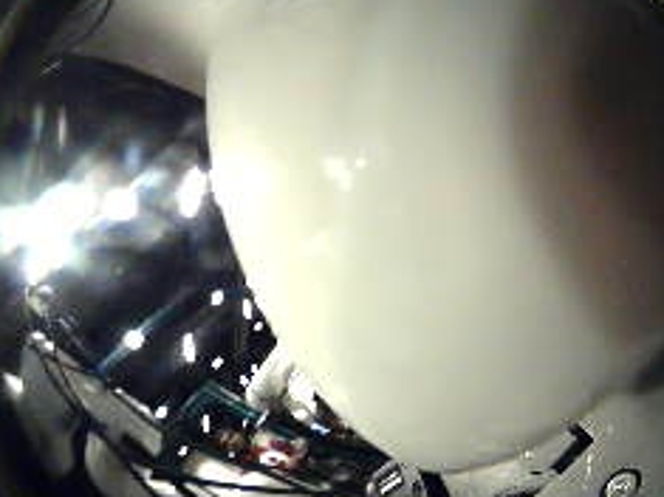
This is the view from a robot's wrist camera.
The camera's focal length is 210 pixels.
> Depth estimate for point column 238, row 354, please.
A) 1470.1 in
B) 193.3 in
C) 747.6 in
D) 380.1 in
B
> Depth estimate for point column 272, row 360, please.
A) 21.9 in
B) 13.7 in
A
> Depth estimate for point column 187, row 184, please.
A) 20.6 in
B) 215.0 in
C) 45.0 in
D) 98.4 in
D
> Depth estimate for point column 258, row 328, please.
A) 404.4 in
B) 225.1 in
B
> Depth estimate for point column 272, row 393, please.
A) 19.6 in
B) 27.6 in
A
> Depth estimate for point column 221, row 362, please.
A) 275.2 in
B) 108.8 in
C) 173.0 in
C
